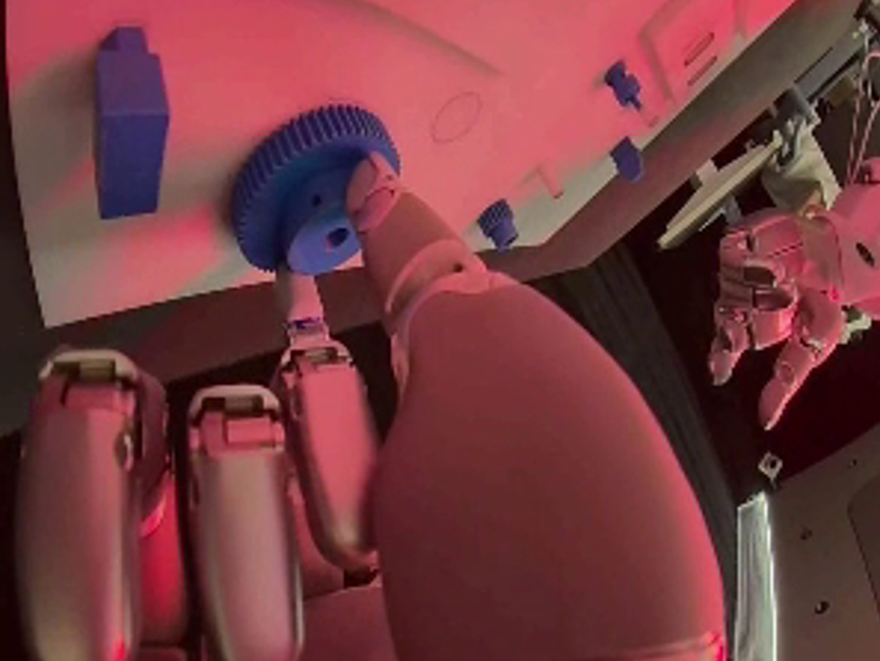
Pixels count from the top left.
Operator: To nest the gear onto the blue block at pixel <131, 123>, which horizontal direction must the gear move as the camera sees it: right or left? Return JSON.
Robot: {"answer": "left"}
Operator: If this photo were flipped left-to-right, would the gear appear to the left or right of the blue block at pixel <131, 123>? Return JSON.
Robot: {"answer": "left"}
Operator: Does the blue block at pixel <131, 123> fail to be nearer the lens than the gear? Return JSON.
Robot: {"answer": "no"}
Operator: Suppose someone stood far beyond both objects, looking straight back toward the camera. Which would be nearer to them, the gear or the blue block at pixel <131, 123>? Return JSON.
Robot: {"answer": "the gear"}
